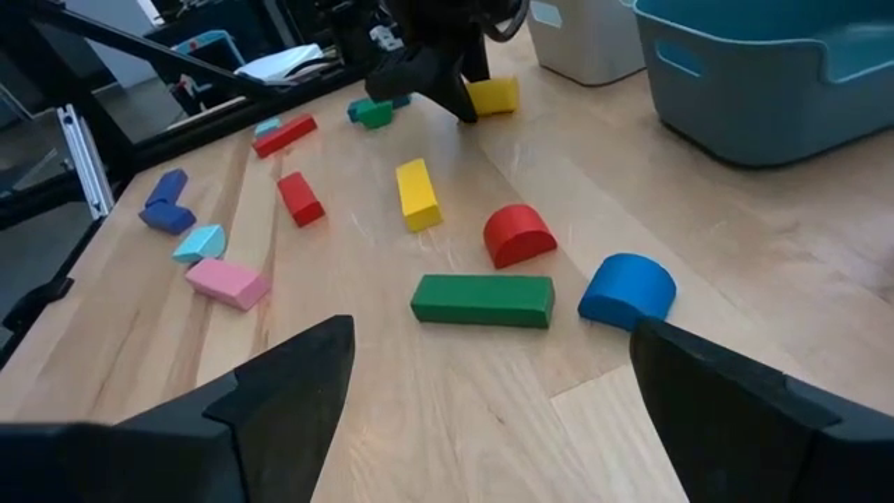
### Can u tell how long the green bar @ (507, 301) is
Give it in centimetres. No need to be exact. Leave out the unit.
8

### is the blue half-round block @ (632, 291) thinner than 5.2cm across
Reply YES or NO.
YES.

### Determine the distance from the green bar @ (507, 301) to the blue half-round block @ (632, 291). Give it in centimetres. No need to be exact. Leave out the unit.
6

